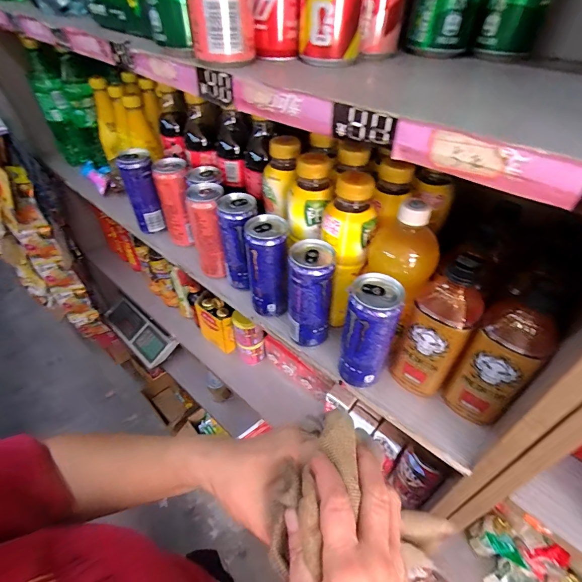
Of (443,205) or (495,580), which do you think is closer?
(443,205)

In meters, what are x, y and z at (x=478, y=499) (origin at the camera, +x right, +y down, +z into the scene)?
(0.207, 0.229, 0.387)

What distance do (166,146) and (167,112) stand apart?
2.24 inches

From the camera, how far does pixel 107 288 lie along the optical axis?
1298mm

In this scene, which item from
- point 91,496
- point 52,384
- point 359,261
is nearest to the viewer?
point 91,496

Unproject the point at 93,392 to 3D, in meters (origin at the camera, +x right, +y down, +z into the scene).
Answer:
(-0.924, 0.474, 1.640)

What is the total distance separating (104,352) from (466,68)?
5.396 ft

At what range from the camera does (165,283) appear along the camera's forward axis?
3.034ft

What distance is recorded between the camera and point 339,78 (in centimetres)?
34.2

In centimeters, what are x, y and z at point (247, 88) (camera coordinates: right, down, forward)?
(-3.6, -17.1, 29.6)

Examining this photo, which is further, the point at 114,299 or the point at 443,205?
the point at 114,299

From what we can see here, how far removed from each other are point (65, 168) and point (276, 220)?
0.785m

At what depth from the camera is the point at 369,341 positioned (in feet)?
1.232

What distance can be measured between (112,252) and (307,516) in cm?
120.9

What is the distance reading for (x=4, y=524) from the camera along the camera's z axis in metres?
0.224

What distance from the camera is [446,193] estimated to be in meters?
0.438

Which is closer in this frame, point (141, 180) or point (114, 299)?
point (141, 180)

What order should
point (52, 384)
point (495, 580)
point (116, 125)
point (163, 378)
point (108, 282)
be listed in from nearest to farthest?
point (495, 580) → point (116, 125) → point (108, 282) → point (163, 378) → point (52, 384)

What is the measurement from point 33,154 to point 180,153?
598 millimetres

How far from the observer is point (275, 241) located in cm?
43.4

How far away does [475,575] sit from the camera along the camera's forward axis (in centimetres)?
55.6

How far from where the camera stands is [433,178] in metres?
0.450

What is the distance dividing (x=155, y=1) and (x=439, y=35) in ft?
0.886
